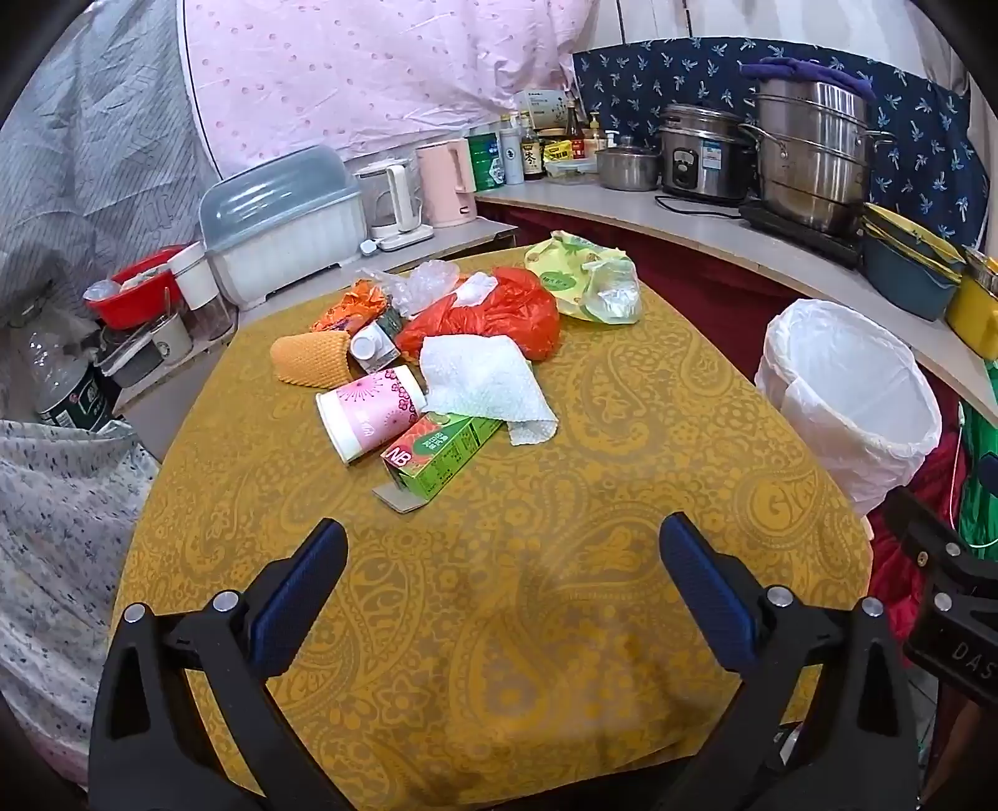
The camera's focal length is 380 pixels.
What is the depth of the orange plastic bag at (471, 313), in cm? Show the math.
Physical size: about 13.4 cm
Edges: (420, 313), (558, 314)
Size in the image = sqrt((558 - 420)^2 + (314 - 313)^2) = 138 px
Distance = focal length * physical size / size in the image = 380 * 13.4 / 138 = 36.9 cm
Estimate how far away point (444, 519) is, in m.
0.261
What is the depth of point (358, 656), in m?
0.187
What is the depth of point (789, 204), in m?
0.514
